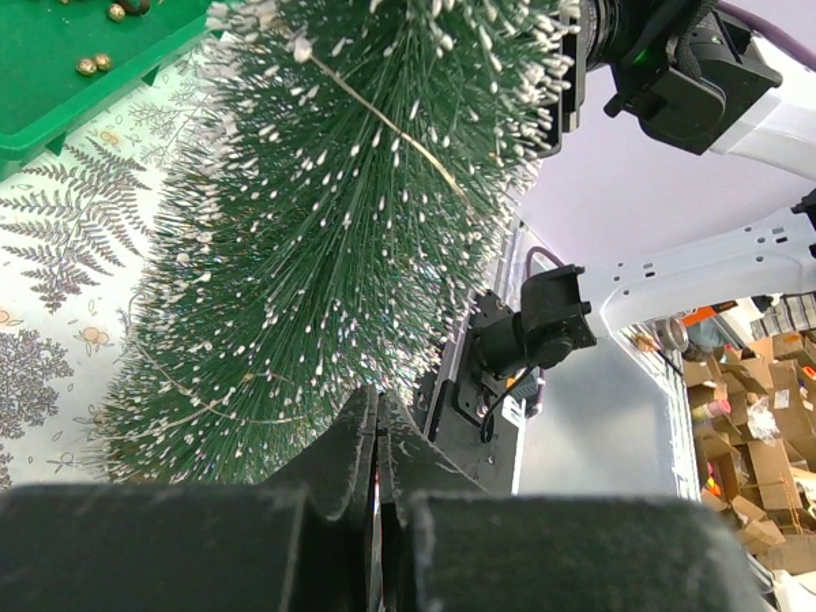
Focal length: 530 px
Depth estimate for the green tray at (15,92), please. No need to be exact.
Around 0.40 m

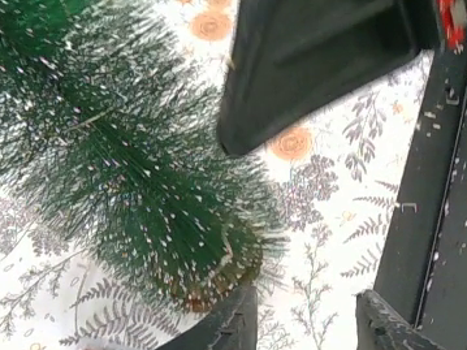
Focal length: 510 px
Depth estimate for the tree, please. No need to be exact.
Around 0.20 m

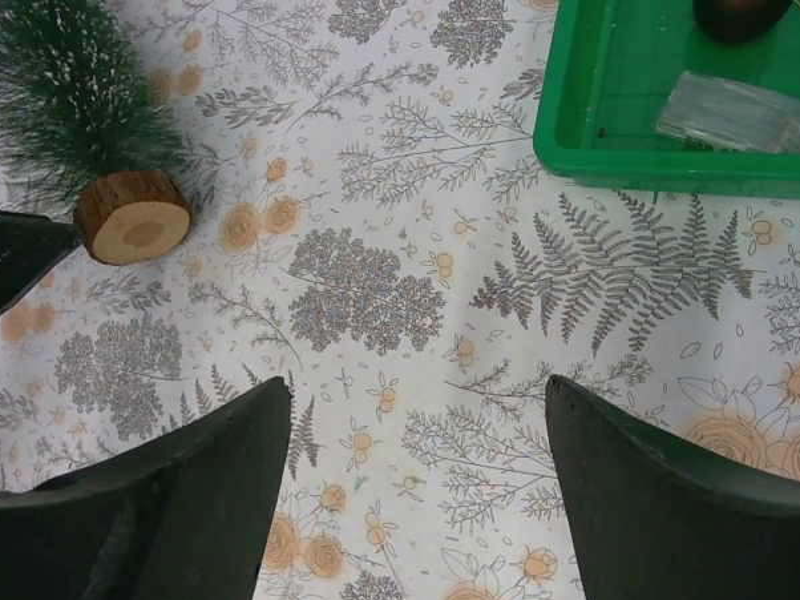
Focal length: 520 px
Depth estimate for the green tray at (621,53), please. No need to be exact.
Around 0.32 m

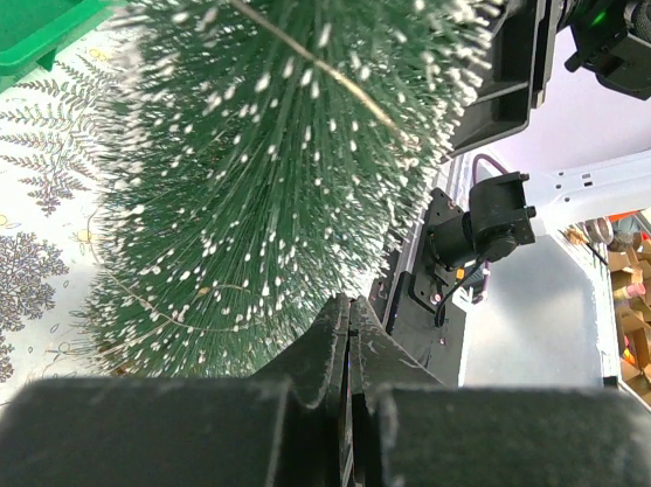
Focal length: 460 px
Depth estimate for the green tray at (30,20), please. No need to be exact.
Around 0.38 m

